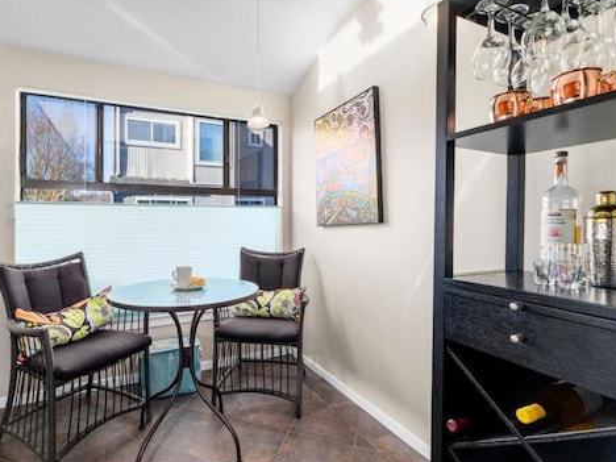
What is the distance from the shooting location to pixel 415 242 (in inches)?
83.7

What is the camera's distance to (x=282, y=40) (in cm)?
276

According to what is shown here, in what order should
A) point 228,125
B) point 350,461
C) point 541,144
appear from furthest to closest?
1. point 228,125
2. point 350,461
3. point 541,144

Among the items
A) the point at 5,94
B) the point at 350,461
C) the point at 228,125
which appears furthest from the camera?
the point at 228,125

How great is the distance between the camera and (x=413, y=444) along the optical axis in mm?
2099

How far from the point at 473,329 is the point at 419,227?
3.30ft

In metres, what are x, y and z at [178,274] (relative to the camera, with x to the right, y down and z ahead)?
(-0.79, 0.26, 2.11)

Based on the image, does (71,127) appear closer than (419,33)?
No

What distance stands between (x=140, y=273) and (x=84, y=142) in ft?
3.67

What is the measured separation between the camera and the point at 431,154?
6.68 ft

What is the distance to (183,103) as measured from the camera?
295 cm

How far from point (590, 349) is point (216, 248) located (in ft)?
8.87

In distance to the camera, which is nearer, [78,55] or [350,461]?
[350,461]

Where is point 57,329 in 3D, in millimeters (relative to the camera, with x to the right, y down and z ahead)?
(-1385, 545, 1859)

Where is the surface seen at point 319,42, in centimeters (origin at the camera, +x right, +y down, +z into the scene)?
(7, -149, 287)

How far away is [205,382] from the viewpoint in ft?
9.27

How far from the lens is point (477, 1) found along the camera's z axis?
1.21 metres

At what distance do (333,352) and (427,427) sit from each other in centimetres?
97

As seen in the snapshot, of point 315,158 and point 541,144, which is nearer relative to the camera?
point 541,144

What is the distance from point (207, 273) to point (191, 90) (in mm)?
1585

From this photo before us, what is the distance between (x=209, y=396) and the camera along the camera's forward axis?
2610 millimetres

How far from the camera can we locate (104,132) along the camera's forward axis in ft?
8.99

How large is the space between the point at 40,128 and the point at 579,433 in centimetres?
335
